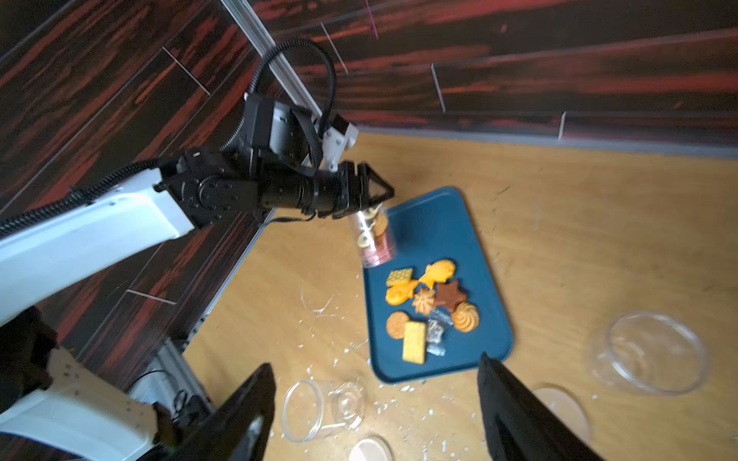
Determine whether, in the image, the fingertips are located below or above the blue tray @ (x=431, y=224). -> below
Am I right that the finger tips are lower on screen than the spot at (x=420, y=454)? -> no
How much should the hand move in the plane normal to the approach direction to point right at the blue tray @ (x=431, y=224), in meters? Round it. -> 0.11 right, 0.13 down
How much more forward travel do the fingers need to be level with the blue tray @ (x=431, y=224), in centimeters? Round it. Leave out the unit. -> 40
